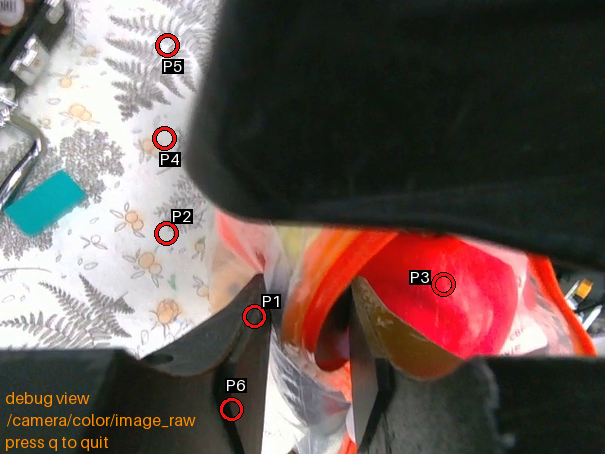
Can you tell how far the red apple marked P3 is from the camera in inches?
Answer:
6.4
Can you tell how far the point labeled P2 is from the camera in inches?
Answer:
13.2
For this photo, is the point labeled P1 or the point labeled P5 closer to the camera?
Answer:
point labeled P1
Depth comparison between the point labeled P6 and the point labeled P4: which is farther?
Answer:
point labeled P4
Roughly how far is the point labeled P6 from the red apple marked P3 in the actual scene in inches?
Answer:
4.6
